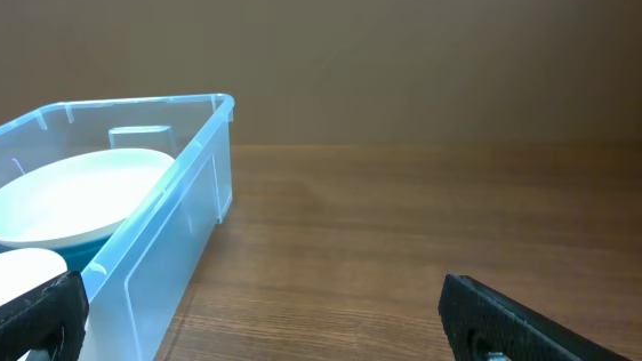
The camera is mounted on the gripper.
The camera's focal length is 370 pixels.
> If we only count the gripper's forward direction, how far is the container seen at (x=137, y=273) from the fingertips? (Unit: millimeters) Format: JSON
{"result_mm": 108}
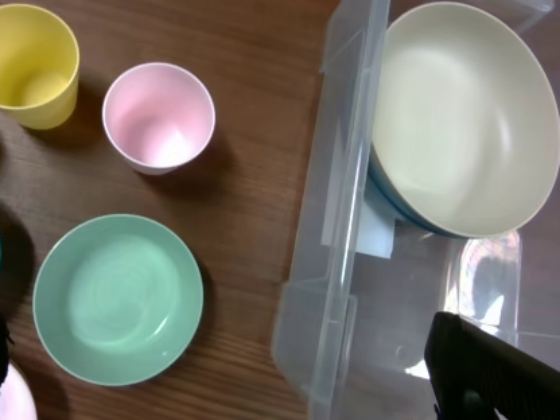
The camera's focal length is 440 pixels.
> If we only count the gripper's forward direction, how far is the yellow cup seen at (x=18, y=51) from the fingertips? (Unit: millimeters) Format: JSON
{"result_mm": 275}
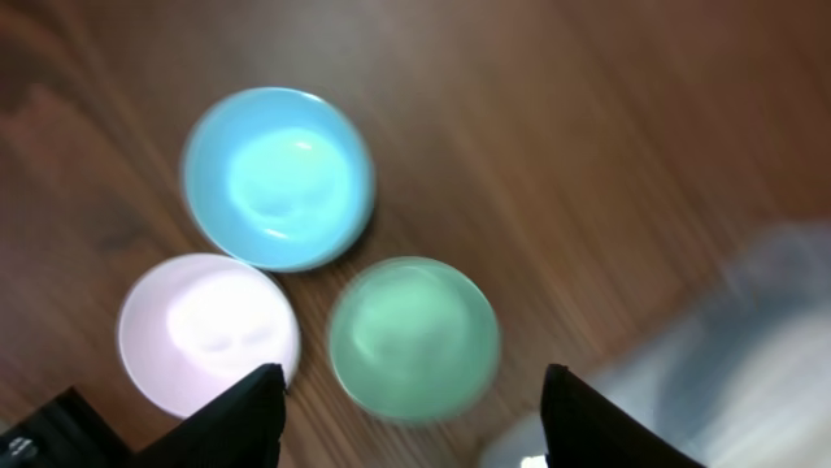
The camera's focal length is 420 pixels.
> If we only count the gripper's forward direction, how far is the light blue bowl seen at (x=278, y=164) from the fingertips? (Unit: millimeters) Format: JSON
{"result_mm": 239}
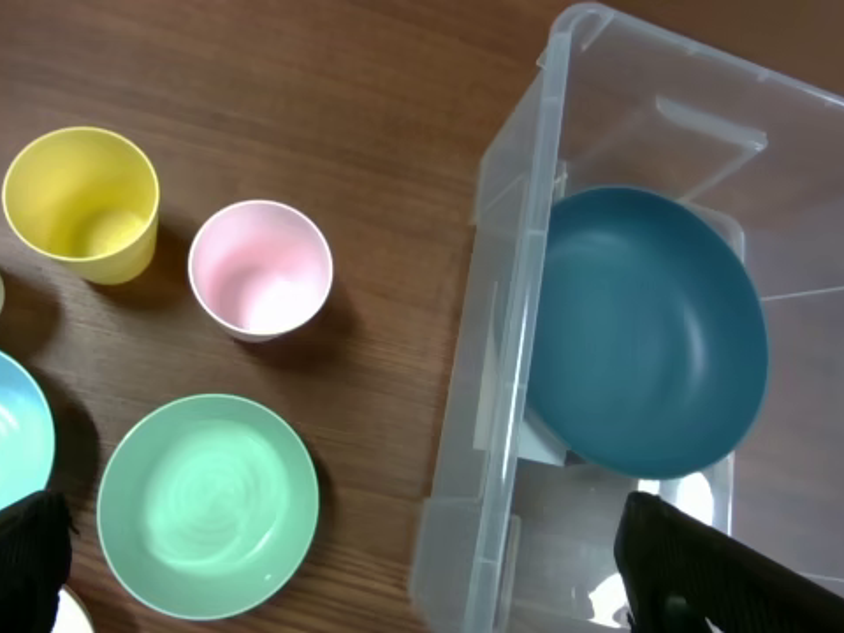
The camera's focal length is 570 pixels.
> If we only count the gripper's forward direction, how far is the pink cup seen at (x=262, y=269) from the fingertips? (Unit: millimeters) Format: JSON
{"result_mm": 291}
